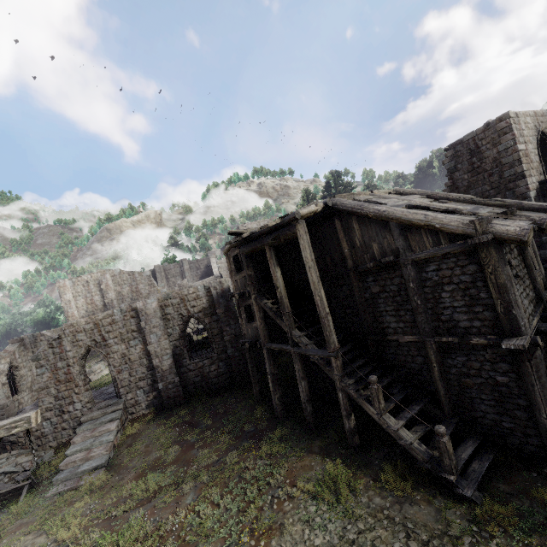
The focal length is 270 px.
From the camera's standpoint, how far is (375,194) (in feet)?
41.9

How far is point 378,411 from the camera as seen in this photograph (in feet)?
30.1

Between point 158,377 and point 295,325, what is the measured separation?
38.4 feet

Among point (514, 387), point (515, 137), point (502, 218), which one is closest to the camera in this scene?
point (514, 387)

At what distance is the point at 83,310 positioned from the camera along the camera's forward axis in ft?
118

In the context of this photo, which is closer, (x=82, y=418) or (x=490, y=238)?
(x=490, y=238)

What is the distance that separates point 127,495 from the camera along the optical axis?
1210cm

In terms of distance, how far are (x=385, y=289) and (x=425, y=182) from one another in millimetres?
62852

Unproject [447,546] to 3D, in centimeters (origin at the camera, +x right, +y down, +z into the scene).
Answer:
(410, 644, 645)

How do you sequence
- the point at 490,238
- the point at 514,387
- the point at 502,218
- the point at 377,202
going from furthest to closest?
1. the point at 377,202
2. the point at 502,218
3. the point at 514,387
4. the point at 490,238

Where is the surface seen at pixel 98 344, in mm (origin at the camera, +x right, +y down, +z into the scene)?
(-11653, 4701, 18234)

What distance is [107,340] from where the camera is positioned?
60.2 feet

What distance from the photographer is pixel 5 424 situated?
4051 mm

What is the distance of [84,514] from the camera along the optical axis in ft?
36.8

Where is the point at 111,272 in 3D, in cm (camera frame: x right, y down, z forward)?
(-2184, -17, 3688)

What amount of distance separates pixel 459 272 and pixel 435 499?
6525mm

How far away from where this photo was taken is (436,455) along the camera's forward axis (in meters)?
8.22

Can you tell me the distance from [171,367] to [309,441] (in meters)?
11.1

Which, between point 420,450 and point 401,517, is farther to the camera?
point 420,450

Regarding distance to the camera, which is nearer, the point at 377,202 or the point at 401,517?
the point at 401,517

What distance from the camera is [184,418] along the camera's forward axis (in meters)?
17.0

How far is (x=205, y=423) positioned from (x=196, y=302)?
7.68 meters

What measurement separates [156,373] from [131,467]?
18.0 ft
